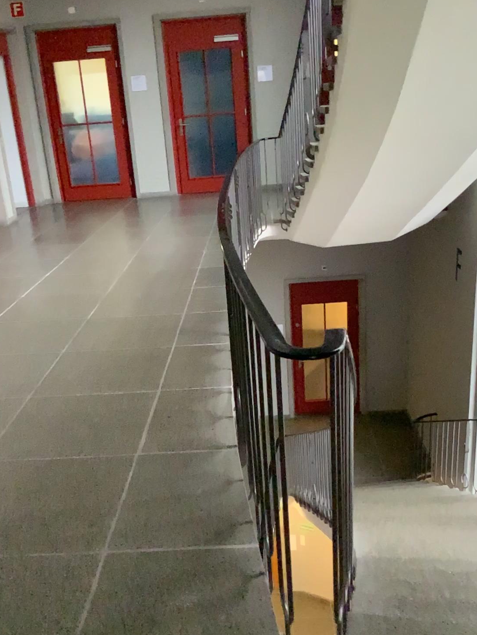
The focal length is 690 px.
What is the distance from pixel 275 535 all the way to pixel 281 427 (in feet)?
1.01

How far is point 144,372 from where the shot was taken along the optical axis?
3.85 meters

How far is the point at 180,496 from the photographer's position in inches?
104

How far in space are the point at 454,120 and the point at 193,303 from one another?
7.21 ft

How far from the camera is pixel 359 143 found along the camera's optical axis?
5.04 metres

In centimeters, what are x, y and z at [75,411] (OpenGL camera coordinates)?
(-81, -47, -342)

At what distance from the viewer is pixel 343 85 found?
4.54 m

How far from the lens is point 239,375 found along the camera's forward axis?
2.50 m

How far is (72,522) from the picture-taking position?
2.51 meters

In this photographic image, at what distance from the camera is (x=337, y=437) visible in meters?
1.77

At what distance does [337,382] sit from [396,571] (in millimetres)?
1371

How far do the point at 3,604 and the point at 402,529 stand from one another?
2994 mm

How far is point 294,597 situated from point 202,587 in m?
0.46

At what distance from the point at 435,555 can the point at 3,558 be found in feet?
7.41

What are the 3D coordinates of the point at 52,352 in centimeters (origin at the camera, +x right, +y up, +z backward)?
(-114, -22, -423)

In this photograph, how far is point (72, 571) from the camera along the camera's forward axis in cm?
224

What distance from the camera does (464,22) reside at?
379 cm

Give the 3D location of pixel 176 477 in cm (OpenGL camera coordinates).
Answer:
(-25, -65, -279)
